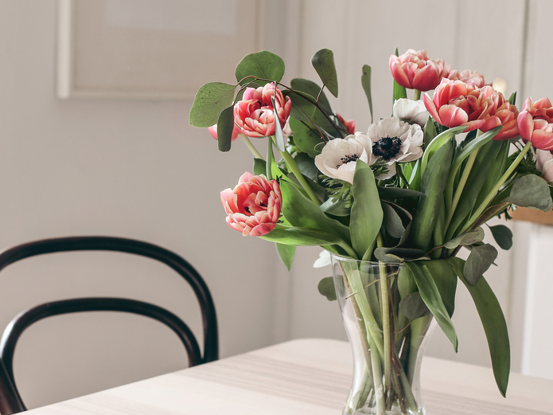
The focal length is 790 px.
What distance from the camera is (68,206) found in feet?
6.27

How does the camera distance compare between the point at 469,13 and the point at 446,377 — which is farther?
the point at 469,13

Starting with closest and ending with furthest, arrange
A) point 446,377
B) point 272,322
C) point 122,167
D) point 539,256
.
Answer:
point 446,377, point 539,256, point 122,167, point 272,322

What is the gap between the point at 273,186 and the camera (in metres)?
0.78

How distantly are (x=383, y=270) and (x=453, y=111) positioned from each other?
18 cm

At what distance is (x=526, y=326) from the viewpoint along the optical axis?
1770 millimetres

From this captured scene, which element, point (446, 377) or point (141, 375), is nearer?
point (446, 377)

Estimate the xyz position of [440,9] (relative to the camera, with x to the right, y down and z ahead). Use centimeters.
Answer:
(48, -58, 235)

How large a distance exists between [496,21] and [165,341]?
129cm

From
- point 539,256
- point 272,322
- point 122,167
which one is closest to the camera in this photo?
point 539,256

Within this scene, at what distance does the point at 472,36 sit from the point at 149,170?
3.29 ft

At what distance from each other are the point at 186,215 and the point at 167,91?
0.37 m

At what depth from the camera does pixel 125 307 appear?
1.31m

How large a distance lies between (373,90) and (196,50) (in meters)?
0.63

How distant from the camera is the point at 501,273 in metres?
2.28

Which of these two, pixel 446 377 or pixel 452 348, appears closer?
pixel 446 377

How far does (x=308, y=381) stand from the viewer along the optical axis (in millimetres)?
1083

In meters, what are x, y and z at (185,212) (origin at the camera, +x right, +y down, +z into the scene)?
(-0.26, 0.01, 2.24)

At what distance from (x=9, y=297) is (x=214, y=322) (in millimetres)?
698

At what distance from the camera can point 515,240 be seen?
2.24m

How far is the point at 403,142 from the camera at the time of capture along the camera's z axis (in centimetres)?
79

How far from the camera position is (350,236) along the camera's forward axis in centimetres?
83

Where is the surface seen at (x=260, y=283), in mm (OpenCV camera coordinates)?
(-52, 248, 2568)
